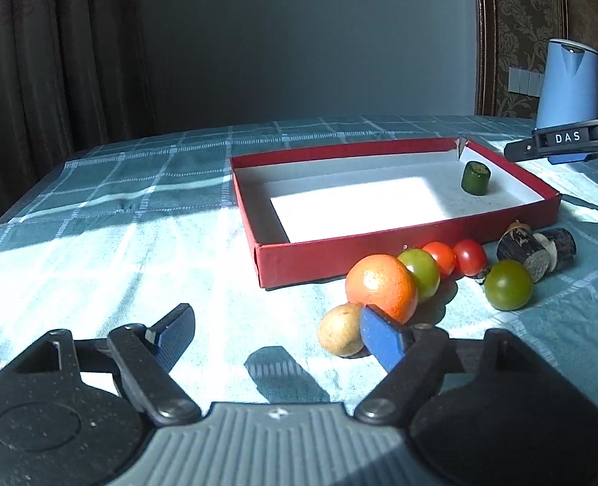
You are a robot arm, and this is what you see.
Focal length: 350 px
How much farther than the shallow red box at (333, 256) is point (189, 48) from the camera, in cm?

85.9

From where this photo was taken, how far away is the small brown fruit at (341, 328), in cm?

16.8

Distance of point (428, 69) from the lens, in cm?

104.5

Work out how far the small brown fruit at (341, 328) is from the shallow red box at (333, 256). I need it in cm.

6.7

Report the depth value at point (433, 39). I need it in cm.

98.2

As seen in the photo, which lies farther from the camera: point (66, 208) or point (168, 281)?

point (66, 208)

What's the z-distance of point (75, 237) from the camera, in cm?

29.0

How far back from the lens is point (262, 193), in cm?

35.6

